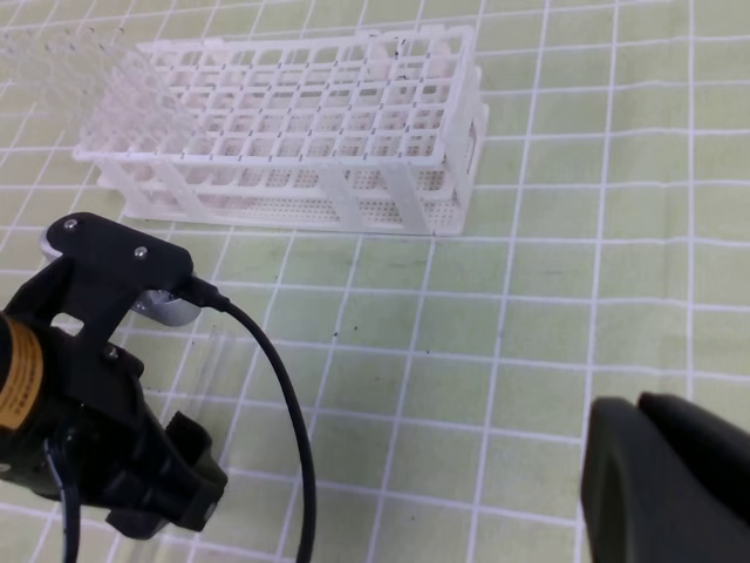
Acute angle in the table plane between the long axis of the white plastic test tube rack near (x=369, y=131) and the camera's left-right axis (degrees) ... 14 degrees
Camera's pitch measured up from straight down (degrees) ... 35 degrees
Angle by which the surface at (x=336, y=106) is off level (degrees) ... 2 degrees
